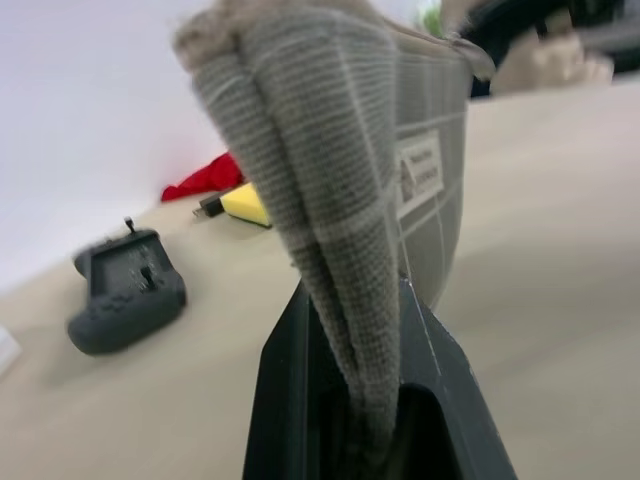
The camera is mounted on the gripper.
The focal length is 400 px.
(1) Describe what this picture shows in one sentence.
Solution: A dark gripper holds a bunched piece of grey checked fabric with a white label above a pale surface, with a dark controller with two sticks, a yellow item and something red behind it.
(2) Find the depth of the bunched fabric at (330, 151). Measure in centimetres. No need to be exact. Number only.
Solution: 5
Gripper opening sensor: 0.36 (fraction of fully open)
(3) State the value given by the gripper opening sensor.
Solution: 0.36 of fully open
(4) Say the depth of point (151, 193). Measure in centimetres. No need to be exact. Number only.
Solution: 68
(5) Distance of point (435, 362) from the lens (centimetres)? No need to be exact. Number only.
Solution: 6
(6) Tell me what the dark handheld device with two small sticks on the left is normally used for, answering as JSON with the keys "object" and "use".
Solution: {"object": "handheld controller", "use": "controlling a device or game by hand"}
